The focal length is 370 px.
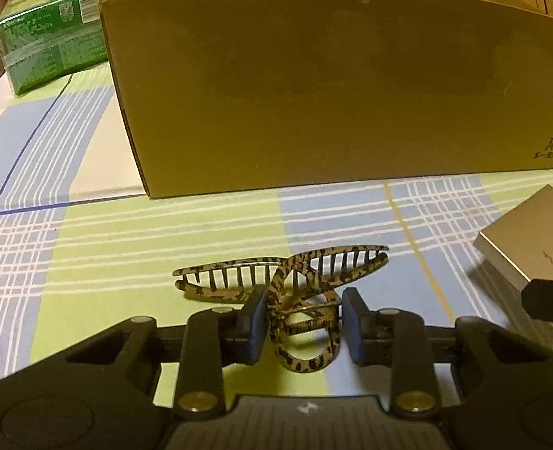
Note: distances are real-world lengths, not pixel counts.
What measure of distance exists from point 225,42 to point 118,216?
0.127 meters

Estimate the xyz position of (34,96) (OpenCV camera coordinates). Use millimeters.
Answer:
(-277, -139, 337)

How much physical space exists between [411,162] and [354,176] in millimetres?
39

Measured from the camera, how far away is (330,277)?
186 mm

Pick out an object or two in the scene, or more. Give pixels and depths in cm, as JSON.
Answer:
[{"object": "tabletop", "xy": [43, 246], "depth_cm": 20.4}, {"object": "cardboard box", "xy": [358, 85], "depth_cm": 18.2}]

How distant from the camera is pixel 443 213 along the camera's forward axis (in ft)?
0.722

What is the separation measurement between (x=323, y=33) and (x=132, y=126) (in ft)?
0.366

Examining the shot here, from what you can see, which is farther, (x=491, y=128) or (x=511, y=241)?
(x=491, y=128)

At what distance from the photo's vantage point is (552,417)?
4.5cm

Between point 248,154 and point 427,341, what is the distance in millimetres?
155

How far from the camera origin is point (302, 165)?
22.2cm

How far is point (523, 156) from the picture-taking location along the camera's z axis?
233 mm

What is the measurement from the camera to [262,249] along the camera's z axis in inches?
8.05

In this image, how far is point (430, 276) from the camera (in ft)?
0.618

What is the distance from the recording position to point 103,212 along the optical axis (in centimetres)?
22.4

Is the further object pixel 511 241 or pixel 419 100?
pixel 419 100

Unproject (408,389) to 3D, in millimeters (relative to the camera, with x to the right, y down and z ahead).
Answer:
(25, 33, 65)

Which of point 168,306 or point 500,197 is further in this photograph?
point 500,197
